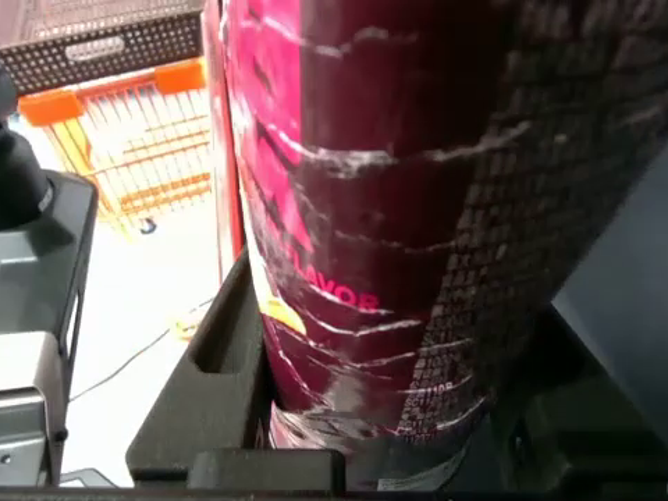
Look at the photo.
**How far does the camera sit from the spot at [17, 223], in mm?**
Roughly 416 millimetres.

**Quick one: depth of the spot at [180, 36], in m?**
Depth: 0.636 metres.

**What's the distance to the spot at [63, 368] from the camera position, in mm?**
About 367 millimetres from the camera.

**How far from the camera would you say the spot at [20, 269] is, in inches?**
The depth is 15.8 inches.

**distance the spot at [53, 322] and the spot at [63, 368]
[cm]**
It's about 3.9 centimetres.

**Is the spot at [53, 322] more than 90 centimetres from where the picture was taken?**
no

